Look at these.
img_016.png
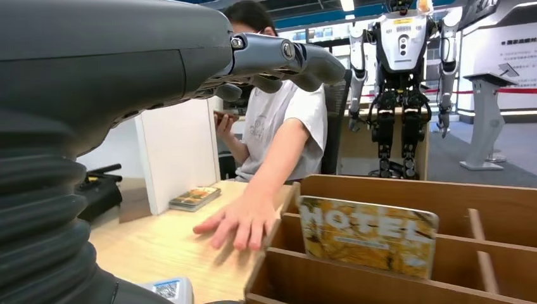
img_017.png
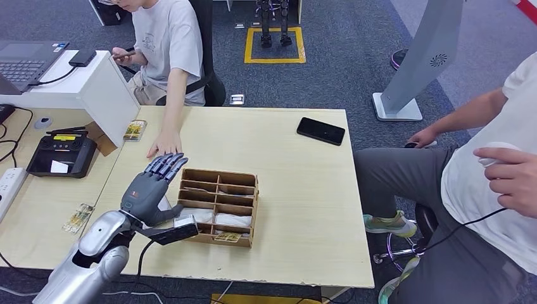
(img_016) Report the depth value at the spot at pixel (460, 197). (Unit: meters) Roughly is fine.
0.14 meters
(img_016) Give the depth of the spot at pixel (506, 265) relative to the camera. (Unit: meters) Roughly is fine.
0.12 meters
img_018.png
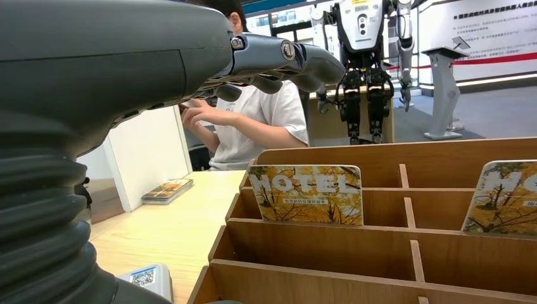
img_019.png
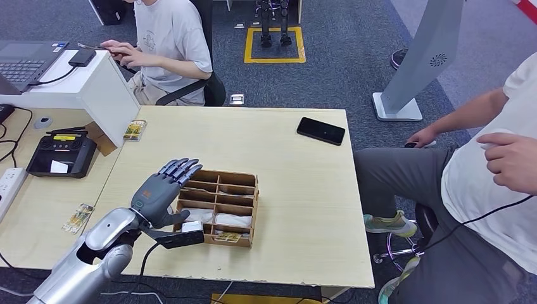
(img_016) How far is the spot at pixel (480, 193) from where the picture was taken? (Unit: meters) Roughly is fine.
0.14 meters
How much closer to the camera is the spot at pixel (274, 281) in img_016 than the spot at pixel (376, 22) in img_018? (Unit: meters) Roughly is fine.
1.34 meters
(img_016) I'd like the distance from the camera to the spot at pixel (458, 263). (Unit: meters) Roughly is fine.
0.12 meters
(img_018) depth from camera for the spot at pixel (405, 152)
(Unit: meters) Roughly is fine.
0.16 meters
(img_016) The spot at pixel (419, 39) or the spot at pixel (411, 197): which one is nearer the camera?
the spot at pixel (411, 197)
